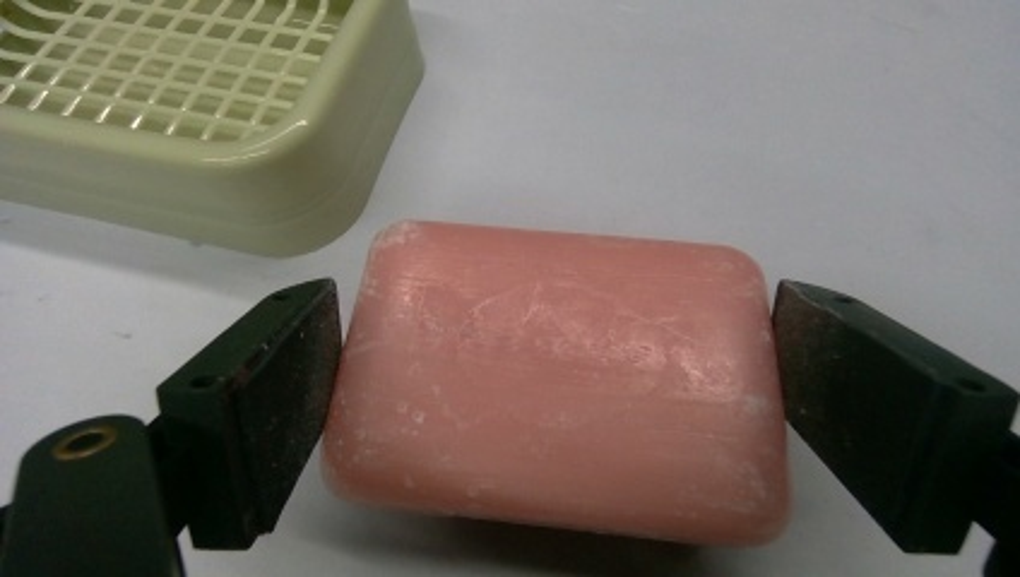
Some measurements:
* **width across the pink soap bar:** 1.8 inches
* **Euclidean distance the pale green slatted soap dish at (203, 114) to the pink soap bar at (556, 400):** 4.6 inches
* **farthest of the pale green slatted soap dish and the pink soap bar:** the pale green slatted soap dish
* **longest side of the pink soap bar:** 2.7 inches
